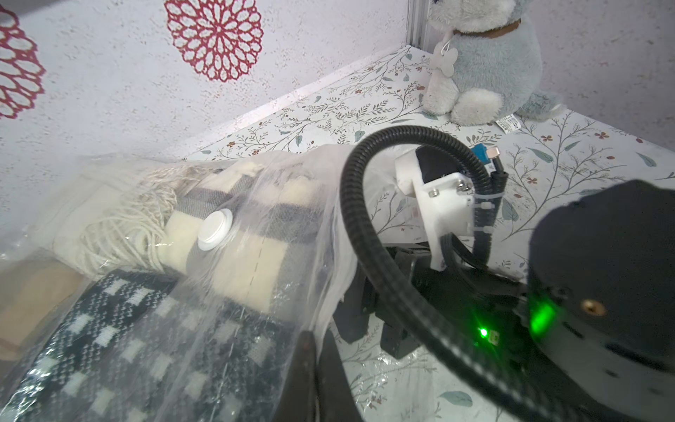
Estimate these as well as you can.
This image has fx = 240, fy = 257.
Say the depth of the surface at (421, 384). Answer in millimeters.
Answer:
It's 213 mm away.
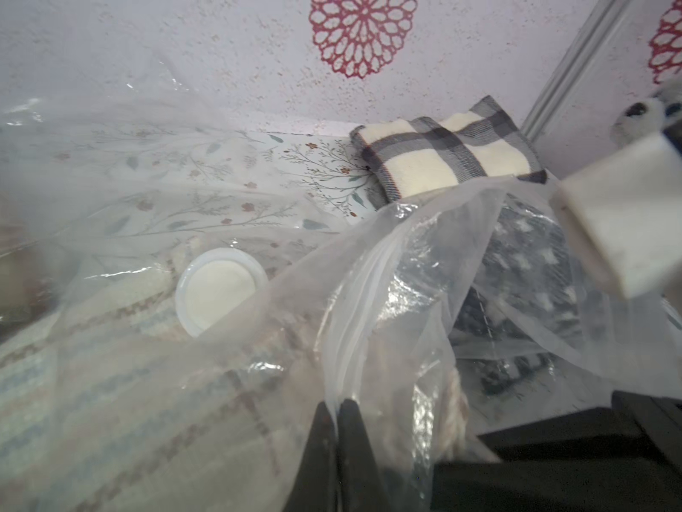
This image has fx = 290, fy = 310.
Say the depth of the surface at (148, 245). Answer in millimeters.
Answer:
It's 271 mm away.
